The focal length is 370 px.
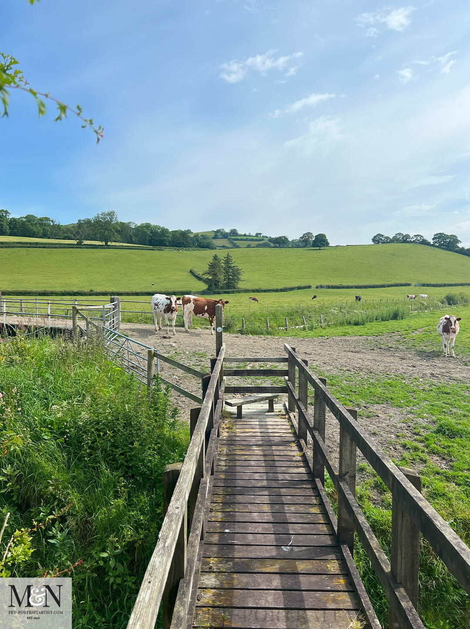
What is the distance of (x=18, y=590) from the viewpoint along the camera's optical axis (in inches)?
131

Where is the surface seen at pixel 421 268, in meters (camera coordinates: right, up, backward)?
(36.53, 9.08, -72.94)

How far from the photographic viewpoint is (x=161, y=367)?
9133mm

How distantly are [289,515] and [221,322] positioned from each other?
498cm

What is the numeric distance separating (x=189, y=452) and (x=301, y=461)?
292 centimetres

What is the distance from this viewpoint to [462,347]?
16.2 m

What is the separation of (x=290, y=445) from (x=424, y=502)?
3809 millimetres

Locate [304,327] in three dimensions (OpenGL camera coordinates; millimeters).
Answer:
(4381, -810, -23500)

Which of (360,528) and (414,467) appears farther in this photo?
(414,467)

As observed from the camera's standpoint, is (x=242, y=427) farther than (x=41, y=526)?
Yes

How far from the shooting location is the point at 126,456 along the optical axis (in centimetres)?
480

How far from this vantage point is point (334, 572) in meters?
2.94

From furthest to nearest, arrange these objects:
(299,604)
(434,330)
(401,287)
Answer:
(401,287) > (434,330) > (299,604)

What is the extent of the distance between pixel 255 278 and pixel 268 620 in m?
60.5

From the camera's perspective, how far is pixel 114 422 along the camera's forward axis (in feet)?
16.3

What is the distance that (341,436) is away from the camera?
322cm

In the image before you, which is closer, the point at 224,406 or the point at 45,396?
the point at 45,396

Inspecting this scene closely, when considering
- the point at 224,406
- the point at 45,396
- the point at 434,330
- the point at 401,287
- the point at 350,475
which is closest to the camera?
the point at 350,475

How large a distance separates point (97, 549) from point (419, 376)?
36.0 feet

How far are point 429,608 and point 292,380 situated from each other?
338 cm

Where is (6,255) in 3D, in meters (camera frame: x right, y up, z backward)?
(-39.69, 10.33, -64.75)

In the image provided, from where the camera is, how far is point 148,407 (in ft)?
18.2

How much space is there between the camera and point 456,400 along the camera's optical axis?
9.46 meters
